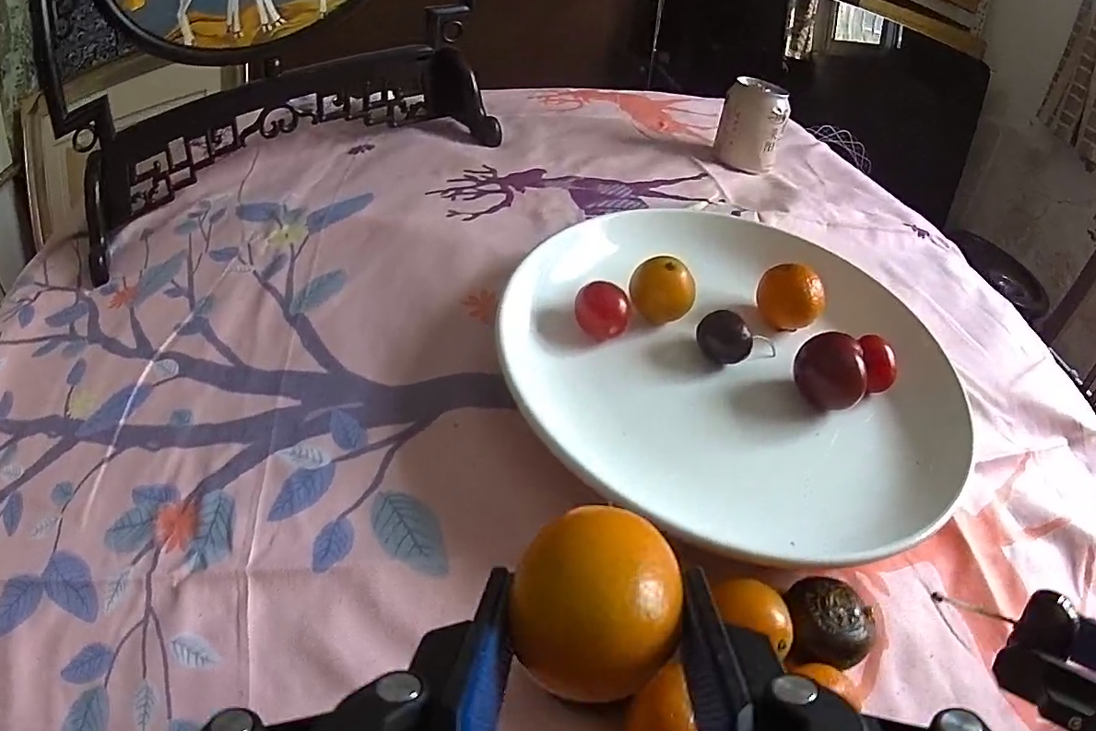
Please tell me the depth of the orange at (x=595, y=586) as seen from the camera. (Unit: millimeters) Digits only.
100

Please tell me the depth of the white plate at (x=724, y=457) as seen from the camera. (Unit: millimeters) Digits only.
252

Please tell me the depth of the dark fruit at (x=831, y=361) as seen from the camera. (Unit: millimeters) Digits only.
258

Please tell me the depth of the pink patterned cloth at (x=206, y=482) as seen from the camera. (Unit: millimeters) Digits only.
213

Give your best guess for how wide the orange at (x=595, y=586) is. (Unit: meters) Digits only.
0.033

